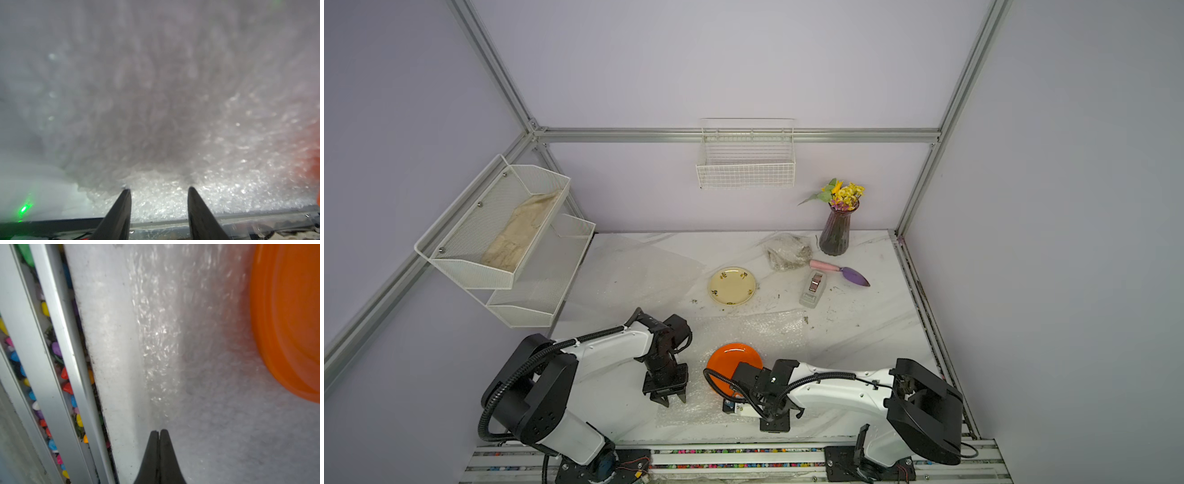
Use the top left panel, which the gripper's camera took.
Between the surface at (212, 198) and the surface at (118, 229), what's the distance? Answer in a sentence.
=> It's about 106 millimetres.
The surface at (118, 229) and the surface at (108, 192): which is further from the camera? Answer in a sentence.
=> The surface at (108, 192) is more distant.
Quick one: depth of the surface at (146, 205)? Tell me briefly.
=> About 134 millimetres.
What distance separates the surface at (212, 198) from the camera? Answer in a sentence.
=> It's about 139 millimetres away.
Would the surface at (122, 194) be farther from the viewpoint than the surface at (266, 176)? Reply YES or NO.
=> NO
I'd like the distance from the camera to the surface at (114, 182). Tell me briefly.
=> 97 millimetres from the camera.
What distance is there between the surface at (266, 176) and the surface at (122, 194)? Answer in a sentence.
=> That's roughly 118 millimetres.
